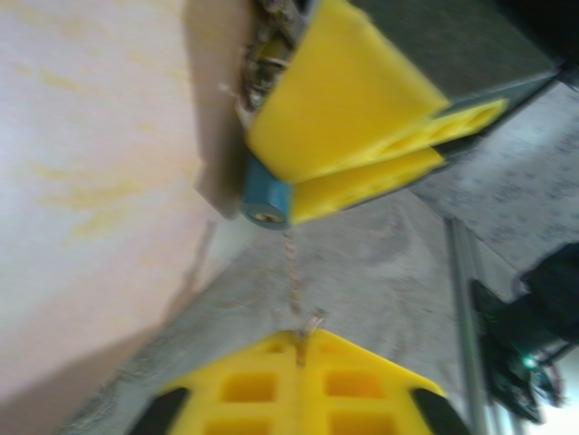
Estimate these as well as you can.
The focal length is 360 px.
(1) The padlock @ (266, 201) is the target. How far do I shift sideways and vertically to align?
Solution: The sideways and vertical offset from the gripper's axis to the padlock @ (266, 201) is 0.6 centimeters left and 4.2 centimeters up.
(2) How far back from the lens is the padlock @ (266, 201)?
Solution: Looking through the camera, the padlock @ (266, 201) is about 7.5 centimeters away.
